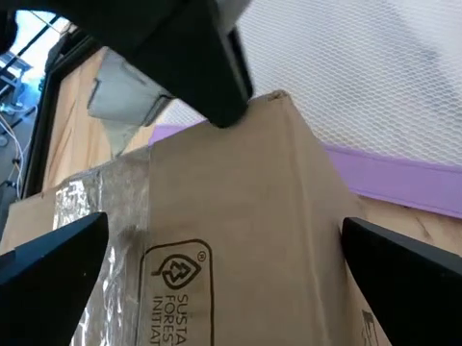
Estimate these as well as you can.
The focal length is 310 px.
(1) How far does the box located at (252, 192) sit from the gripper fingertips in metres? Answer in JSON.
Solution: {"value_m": 0.023}
